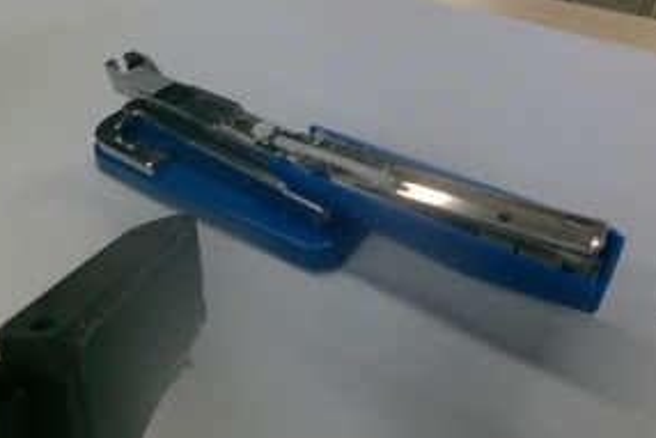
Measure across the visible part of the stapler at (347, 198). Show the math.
Physical span: about 4.6 cm
Edge pixels: (322, 270), (367, 145)
Span in the image = sqrt((367 - 322)^2 + (270 - 145)^2) = 133 px
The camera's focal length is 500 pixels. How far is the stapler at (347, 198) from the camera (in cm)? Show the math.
Distance from the camera = focal length * physical span / span in the image = 500 * 4.6 / 133 = 17.3 cm
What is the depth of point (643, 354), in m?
0.150
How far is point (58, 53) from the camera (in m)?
0.304
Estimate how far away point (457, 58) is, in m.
0.285
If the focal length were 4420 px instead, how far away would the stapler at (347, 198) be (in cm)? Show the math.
Distance from the camera = focal length * physical span / span in the image = 4420 * 4.6 / 133 = 152.9 cm
